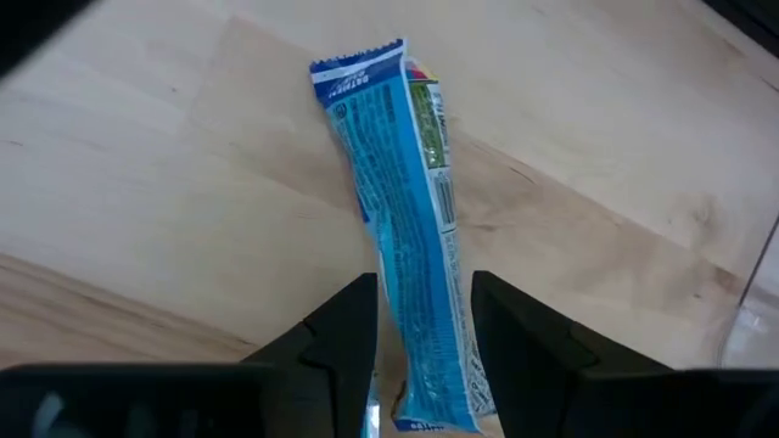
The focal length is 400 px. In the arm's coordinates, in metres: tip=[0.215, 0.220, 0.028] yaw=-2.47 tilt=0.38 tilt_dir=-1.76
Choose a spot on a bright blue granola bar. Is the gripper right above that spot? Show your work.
Bright blue granola bar: at (408, 219)
Where the gripper would land: (408, 276)
Gap right in the image ≈ 0.001 m
Gap up in the image ≈ 0.019 m
Image right, in the arm's axes = (cos(yaw), sin(yaw)) = (cos(-2.47), sin(-2.47)) = (-0.783, -0.622)
Image up, in the arm's axes = (-sin(yaw), cos(yaw)) = (0.622, -0.783)
Move = gap right * image right + gap up * image up = 0.001 * (-0.783, -0.622) + 0.019 * (0.622, -0.783) = (0.011, -0.015) m
New position = tip + move = (0.215, 0.220) + (0.011, -0.015) = (0.226, 0.205) m
Length of the move = sqrt(0.011^2 + (-0.015)^2) = 0.019 m
Lined up (within 0.02 m)? 0.019 < 0.02, so yes
